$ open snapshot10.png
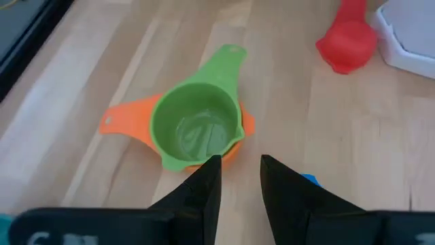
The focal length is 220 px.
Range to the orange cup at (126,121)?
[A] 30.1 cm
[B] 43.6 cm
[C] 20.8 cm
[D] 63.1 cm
C

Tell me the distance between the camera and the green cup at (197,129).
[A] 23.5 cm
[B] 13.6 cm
A

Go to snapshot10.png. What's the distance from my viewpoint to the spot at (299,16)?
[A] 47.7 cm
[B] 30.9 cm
B

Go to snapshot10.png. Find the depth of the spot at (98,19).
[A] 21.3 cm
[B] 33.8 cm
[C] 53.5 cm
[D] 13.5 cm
B

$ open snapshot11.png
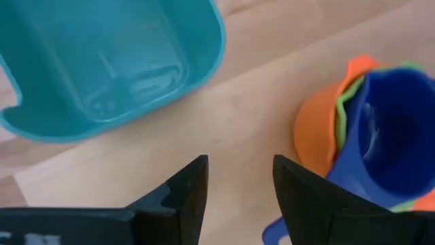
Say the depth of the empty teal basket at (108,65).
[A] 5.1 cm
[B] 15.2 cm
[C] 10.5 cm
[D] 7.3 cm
B

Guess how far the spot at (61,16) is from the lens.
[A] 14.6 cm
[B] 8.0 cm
A

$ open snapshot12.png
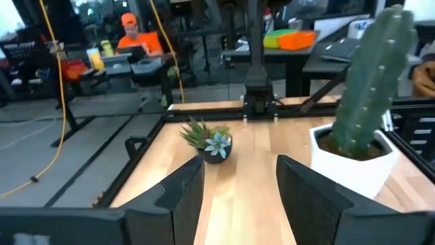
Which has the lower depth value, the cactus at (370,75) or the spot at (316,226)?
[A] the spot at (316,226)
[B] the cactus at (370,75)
A

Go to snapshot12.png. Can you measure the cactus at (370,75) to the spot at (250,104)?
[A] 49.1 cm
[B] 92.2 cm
A

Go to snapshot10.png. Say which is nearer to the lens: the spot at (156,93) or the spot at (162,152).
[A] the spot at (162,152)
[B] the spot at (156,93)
A

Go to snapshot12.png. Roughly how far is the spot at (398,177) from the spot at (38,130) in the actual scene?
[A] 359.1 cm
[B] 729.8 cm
A

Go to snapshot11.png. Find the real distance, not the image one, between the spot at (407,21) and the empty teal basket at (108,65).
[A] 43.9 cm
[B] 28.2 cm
B

